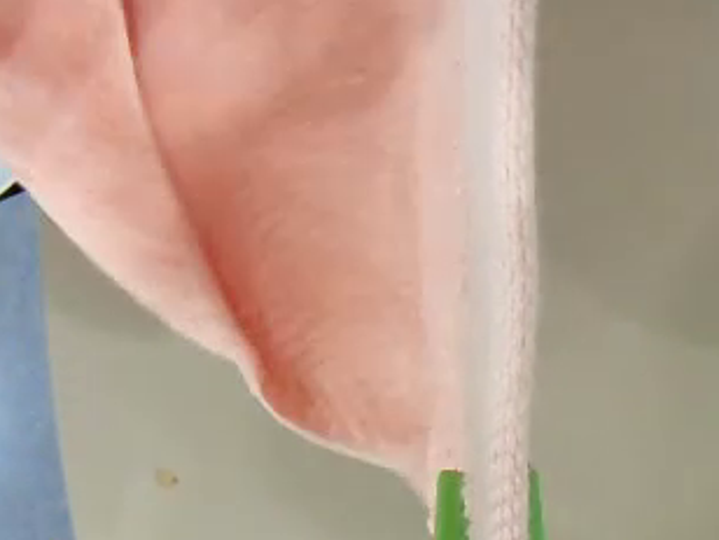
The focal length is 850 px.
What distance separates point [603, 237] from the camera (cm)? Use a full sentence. The camera sees point [603, 237] at a depth of 44.7 centimetres.
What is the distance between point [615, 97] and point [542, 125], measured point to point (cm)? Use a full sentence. Point [615, 97] and point [542, 125] sit about 4.2 centimetres from each other.
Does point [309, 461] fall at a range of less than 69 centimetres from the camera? Yes
